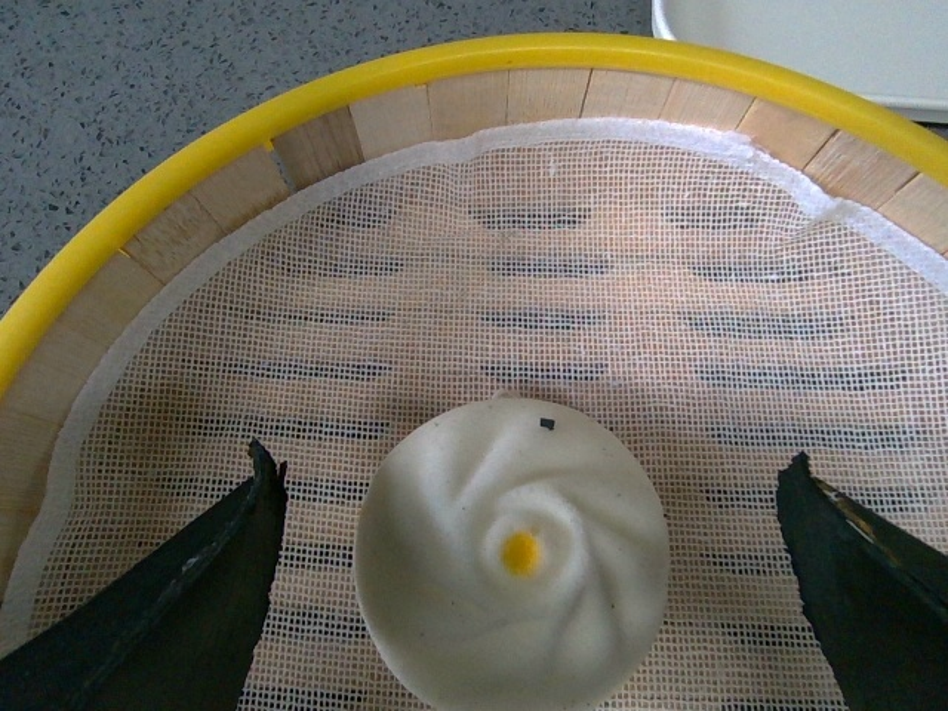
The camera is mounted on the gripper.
The lateral move that lines the hand up with the bun is 3 mm to the left.
